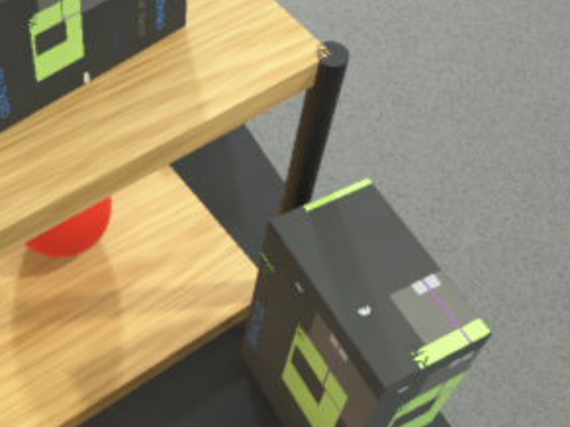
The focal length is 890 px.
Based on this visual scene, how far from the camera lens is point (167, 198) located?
645 millimetres

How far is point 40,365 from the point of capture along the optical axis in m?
0.562

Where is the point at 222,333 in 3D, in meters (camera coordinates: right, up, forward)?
(-0.043, -0.081, 0.612)

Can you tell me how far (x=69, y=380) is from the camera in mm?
559

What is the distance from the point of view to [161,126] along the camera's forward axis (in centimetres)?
39.0

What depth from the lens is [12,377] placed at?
1.820 ft

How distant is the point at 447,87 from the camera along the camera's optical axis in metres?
1.653

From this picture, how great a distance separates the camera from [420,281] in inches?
18.28

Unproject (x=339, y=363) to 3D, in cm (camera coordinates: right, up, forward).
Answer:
(2.6, -7.4, 46.4)

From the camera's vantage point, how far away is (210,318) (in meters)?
0.597
